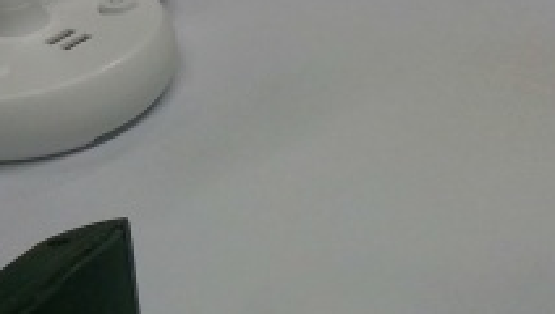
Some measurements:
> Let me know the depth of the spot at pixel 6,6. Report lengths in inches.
9.6 in
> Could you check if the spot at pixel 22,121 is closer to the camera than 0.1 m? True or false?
False
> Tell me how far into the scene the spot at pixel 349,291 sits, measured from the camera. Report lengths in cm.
17.4 cm
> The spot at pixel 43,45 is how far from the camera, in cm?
24.5 cm
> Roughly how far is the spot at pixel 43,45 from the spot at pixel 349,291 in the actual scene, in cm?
15.8 cm
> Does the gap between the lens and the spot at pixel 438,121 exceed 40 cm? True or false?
False
